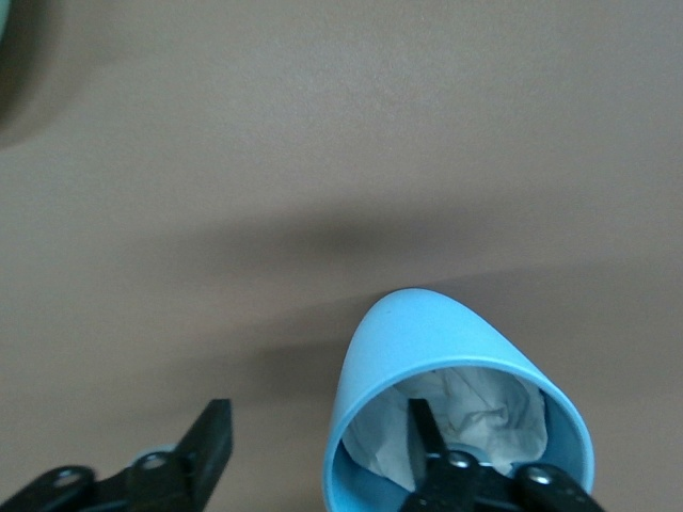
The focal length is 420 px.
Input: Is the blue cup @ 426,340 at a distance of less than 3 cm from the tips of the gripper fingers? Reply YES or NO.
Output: NO
